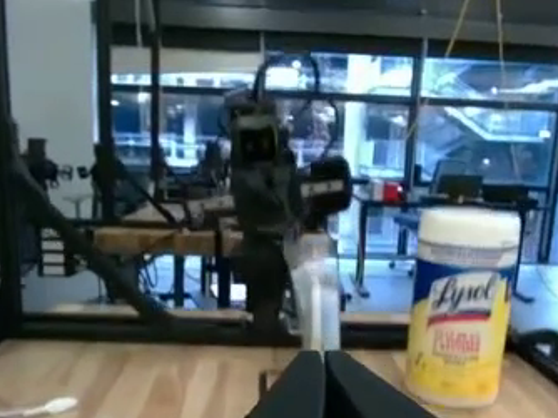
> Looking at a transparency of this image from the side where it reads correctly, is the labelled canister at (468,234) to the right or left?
right
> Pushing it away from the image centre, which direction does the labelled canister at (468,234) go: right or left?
right
